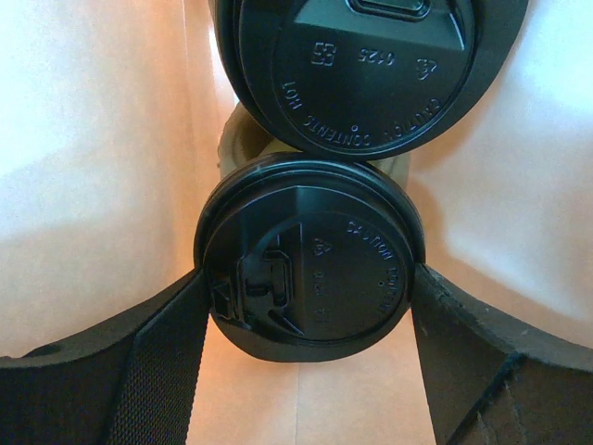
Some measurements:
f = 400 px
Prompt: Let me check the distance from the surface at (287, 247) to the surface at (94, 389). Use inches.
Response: 3 inches

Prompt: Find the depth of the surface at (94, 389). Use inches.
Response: 3 inches

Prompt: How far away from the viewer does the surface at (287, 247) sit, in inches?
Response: 5 inches

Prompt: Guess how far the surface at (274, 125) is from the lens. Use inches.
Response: 4 inches

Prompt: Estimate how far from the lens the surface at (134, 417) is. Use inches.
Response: 3 inches

